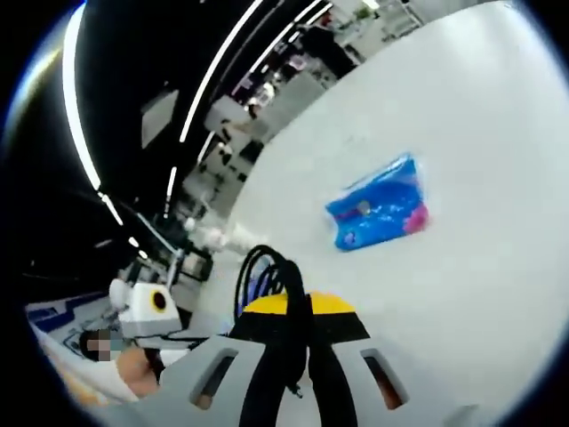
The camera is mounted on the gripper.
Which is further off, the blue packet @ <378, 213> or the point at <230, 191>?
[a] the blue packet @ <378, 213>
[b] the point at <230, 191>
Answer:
[b] the point at <230, 191>
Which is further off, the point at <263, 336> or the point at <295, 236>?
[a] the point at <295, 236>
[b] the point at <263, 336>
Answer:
[a] the point at <295, 236>
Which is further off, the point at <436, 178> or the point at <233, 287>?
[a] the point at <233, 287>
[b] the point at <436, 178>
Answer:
[a] the point at <233, 287>
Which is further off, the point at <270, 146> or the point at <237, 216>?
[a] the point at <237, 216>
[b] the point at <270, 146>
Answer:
[b] the point at <270, 146>
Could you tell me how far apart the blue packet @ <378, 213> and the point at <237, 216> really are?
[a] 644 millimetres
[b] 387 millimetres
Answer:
[a] 644 millimetres
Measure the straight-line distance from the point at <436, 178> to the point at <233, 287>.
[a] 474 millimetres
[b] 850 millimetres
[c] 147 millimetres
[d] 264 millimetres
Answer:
[a] 474 millimetres
